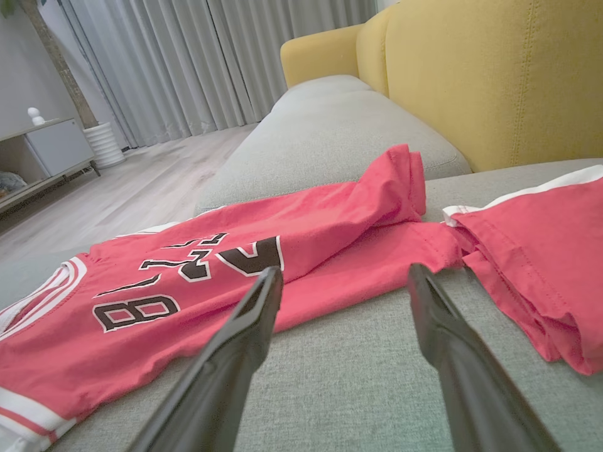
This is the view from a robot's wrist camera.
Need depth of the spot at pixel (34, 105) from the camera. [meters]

2.72 metres

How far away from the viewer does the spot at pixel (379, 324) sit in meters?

0.19 metres

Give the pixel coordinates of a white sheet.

no white sheet visible

